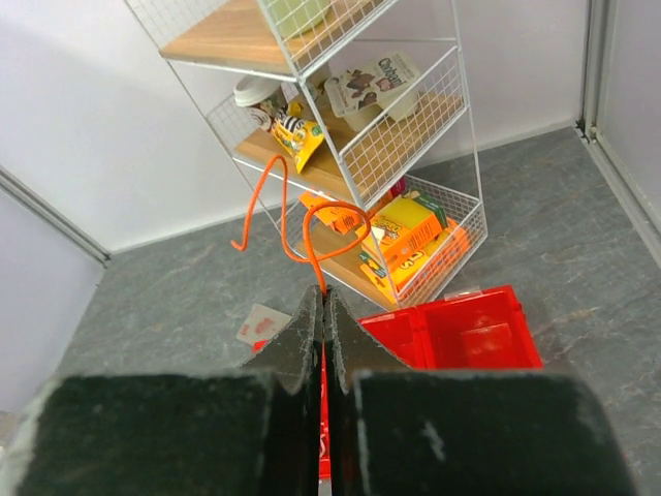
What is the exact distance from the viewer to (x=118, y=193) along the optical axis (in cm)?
94.4

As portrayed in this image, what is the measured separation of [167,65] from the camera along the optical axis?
2.339 ft

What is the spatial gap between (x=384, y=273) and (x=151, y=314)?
528mm

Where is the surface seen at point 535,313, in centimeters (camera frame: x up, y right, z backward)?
(-8.7, 27.7, -53.7)

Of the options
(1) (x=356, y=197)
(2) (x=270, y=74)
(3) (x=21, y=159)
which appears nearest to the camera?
(2) (x=270, y=74)

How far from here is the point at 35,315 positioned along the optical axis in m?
0.92

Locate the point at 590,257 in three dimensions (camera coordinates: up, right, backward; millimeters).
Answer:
(-13, 363, -555)

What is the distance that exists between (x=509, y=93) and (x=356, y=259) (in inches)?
15.84

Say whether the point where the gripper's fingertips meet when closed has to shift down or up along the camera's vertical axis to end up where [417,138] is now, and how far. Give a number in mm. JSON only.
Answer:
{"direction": "up", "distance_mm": 139}

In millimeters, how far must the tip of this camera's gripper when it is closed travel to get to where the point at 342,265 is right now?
561

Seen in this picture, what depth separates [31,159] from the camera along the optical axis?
0.88 metres

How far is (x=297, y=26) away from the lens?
0.34 m

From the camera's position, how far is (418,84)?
46.5 centimetres

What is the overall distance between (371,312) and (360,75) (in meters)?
0.34

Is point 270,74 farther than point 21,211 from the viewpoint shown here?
No

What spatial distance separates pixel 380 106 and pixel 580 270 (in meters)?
0.35

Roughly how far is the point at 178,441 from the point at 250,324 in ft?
2.22

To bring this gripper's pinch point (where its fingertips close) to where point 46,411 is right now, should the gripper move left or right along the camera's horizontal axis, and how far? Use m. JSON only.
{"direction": "left", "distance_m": 0.020}

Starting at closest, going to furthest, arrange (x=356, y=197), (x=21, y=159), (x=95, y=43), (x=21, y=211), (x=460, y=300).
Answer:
(x=356, y=197), (x=460, y=300), (x=95, y=43), (x=21, y=159), (x=21, y=211)

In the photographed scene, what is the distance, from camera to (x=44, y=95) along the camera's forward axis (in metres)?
0.77

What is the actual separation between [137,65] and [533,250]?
0.73 metres

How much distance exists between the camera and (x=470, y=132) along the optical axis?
30.01 inches

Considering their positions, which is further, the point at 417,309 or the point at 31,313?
the point at 31,313

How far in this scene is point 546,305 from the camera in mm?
538

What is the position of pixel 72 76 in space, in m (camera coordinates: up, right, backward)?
(0.316, -0.472, -0.736)

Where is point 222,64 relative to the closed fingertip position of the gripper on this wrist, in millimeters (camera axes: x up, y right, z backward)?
(202, -104, -251)
